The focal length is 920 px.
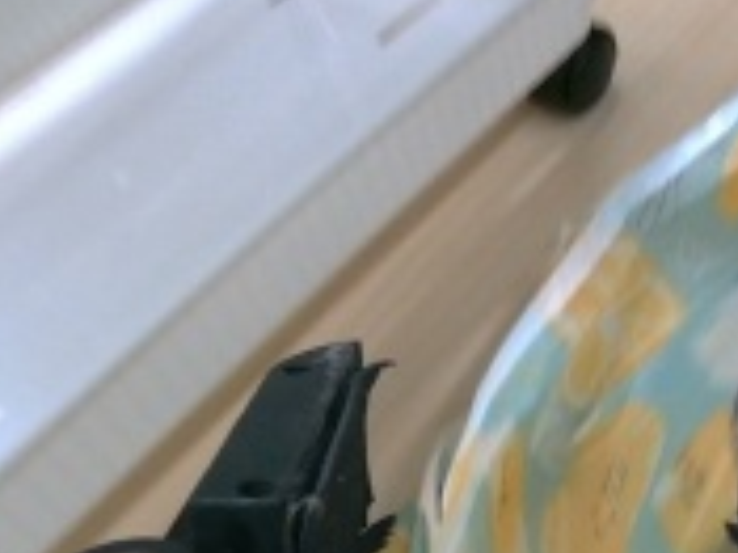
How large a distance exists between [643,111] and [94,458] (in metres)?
0.23

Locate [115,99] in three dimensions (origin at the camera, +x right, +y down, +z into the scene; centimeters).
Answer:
(-9.3, -6.6, 36.5)

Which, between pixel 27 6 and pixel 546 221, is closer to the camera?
pixel 546 221

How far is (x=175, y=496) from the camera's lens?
0.913 feet

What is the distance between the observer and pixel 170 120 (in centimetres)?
35.1

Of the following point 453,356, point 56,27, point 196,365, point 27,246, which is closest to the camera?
point 196,365

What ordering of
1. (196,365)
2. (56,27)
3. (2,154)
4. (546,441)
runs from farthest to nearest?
(56,27) → (2,154) → (196,365) → (546,441)

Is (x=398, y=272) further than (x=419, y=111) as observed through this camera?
Yes

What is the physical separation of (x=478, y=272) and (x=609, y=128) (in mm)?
81

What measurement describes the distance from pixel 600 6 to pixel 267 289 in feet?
0.72

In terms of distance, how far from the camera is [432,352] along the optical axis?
0.952ft

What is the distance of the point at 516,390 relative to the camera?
0.680 feet

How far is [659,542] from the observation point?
0.17 metres

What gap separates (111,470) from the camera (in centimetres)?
23.5

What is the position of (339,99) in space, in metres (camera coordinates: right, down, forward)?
(-0.009, -0.063, 0.338)

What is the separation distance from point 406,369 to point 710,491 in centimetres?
13.0

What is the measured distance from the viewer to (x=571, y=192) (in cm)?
32.1

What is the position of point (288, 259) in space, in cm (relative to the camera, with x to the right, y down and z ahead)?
(-2.0, -0.4, 24.8)

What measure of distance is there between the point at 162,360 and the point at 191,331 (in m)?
0.01

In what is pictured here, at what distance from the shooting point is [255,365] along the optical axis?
302mm

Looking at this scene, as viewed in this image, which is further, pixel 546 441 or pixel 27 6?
pixel 27 6

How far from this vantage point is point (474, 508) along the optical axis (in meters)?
0.18

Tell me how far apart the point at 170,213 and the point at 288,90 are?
6.7 centimetres
